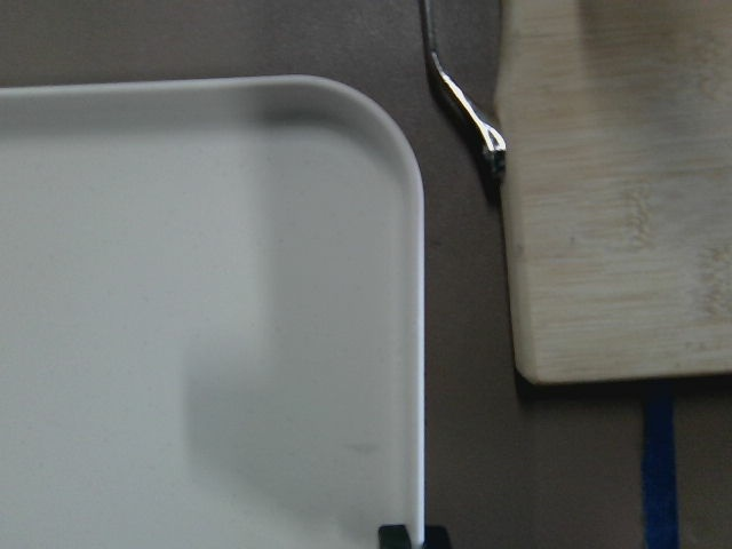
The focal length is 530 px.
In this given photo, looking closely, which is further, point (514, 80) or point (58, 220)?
point (58, 220)

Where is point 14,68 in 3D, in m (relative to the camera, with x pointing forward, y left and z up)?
(0.169, 0.113, 0.066)

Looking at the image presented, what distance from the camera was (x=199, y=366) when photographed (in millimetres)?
165

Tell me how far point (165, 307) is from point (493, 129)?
4.41 inches

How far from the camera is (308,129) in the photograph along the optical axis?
163 millimetres

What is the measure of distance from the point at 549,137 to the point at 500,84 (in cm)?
2.1

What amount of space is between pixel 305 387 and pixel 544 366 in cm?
7.0

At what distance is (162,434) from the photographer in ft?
0.542

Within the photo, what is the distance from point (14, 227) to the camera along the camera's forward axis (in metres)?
0.169

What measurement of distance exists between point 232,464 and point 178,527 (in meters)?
0.026

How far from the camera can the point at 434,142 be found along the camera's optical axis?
6.32 inches

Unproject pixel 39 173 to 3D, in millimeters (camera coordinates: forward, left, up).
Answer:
(168, 105, 32)

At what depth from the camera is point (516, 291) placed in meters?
0.148

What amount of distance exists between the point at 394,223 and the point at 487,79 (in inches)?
2.01

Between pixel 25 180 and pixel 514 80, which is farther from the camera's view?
pixel 25 180

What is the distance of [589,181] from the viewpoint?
14.3cm

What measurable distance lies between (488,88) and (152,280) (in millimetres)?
119

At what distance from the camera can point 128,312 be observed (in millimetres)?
166

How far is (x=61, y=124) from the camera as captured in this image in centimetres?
16.7

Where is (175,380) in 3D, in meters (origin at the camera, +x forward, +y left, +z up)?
(0.165, 0.060, -0.034)
